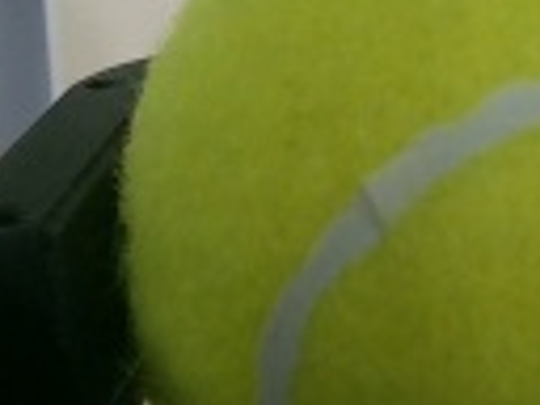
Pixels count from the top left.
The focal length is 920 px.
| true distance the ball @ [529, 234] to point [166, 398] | 34 mm |
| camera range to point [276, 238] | 63 mm |
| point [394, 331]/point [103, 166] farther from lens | point [103, 166] |
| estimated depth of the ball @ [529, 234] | 56 mm |
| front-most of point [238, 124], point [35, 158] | point [238, 124] |
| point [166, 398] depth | 76 mm |
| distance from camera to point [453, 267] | 57 mm |
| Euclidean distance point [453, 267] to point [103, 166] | 39 mm |
